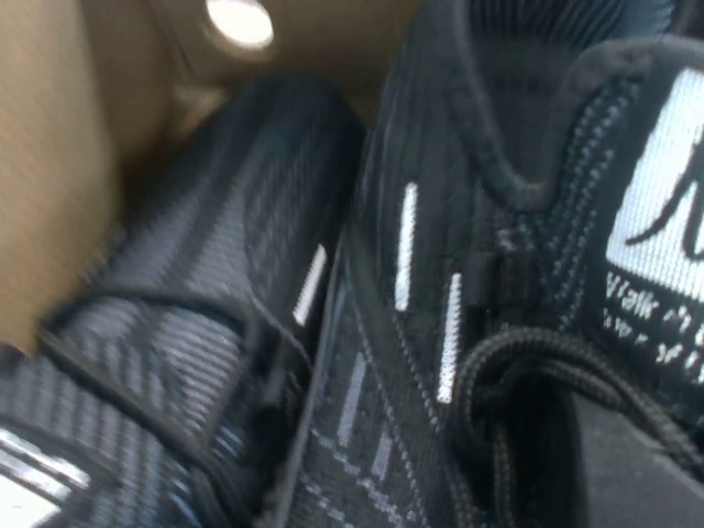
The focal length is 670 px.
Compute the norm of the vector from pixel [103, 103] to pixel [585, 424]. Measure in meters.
~0.199 meters
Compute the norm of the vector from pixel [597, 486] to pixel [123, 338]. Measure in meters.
~0.111 meters
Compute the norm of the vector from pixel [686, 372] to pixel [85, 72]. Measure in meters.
~0.197 meters
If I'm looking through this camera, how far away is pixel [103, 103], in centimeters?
~23.0 centimeters
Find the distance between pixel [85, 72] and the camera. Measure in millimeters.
~217 millimeters
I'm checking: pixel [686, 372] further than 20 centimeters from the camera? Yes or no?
no
